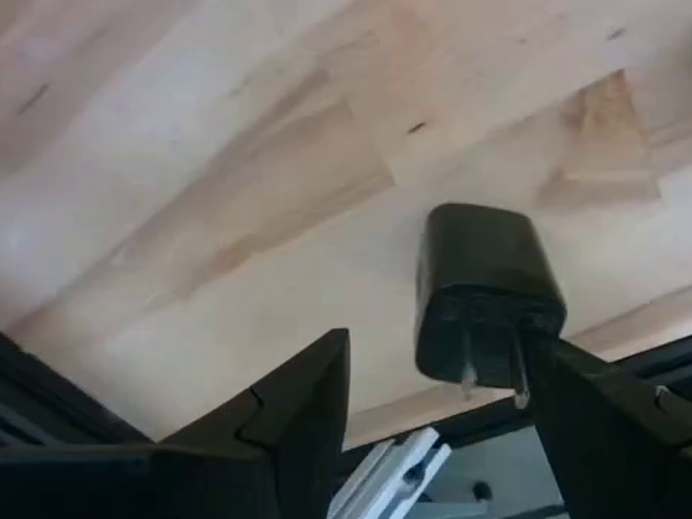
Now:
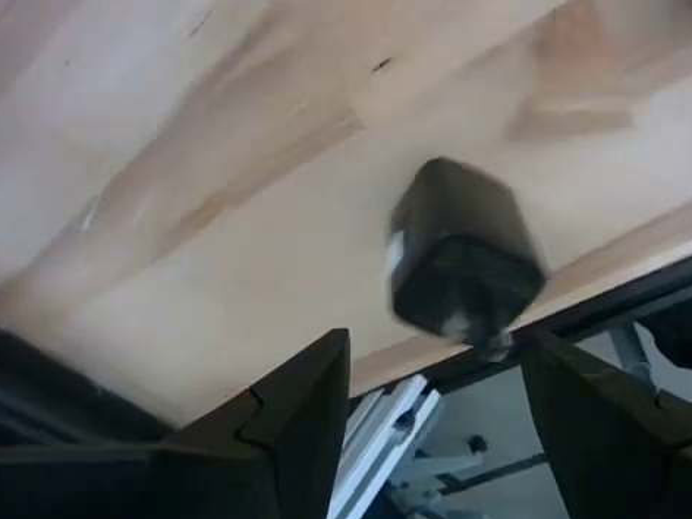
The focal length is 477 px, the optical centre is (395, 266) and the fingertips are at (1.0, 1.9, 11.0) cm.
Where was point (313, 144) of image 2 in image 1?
[345, 197]
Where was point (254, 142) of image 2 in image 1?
[287, 193]
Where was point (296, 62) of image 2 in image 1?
[334, 121]
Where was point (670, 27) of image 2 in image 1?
out of view
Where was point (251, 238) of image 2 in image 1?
[277, 282]
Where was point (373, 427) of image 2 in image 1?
[381, 478]
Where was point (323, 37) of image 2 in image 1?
[362, 100]
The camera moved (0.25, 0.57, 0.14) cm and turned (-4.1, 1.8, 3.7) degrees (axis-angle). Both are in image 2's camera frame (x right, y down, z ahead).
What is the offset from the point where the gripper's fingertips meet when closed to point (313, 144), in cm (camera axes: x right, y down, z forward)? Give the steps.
Match in image 1: (345, 197)
Lens distortion: small
With the camera's turn undone = (345, 197) rotated by (4.1, -1.8, -3.7) degrees = (324, 165)
Parallax in y = 165 - 144 = 21 px
Pixels from centre = 165 - 266 = -101 px
Depth = (focal length * move down - pixels from centre * move ahead) / parallax = (477 * 0.57 - (-101) * 0.14) / 21 = (271.89 - (-14.14)) / 21 = 286.03 / 21 = 13.6 cm
Right of the camera = (x - centre x) * depth / focal length = (313 - 395) * 13.6 / 477 = -2.3 cm
Down from the camera = (y - centre y) * depth / focal length = (144 - 266) * 13.6 / 477 = -3.5 cm
From the fingertips = (right, down, depth) - fingertips = (-2.3, -3.5, 13.6) - (1.0, 1.9, 11.0) = (-3.3, -5.4, 2.6) cm
Between the fingers? no
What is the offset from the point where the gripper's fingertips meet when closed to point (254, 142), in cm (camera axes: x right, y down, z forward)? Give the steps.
Match in image 1: (287, 193)
Lens distortion: small
With the camera's turn undone = (287, 193) rotated by (4.1, -1.8, -3.7) degrees = (264, 165)
Parallax in y = 165 - 142 = 23 px
Pixels from centre = 165 - 266 = -101 px
Depth = (focal length * move down - pixels from centre * move ahead) / parallax = (477 * 0.57 - (-101) * 0.14) / 23 = (271.89 - (-14.14)) / 23 = 286.03 / 23 = 12.4 cm
Right of the camera = (x - centre x) * depth / focal length = (254 - 395) * 12.4 / 477 = -3.7 cm
Down from the camera = (y - centre y) * depth / focal length = (142 - 266) * 12.4 / 477 = -3.2 cm
From the fingertips = (right, down, depth) - fingertips = (-3.7, -3.2, 12.4) - (1.0, 1.9, 11.0) = (-4.7, -5.1, 1.4) cm
Between the fingers? no
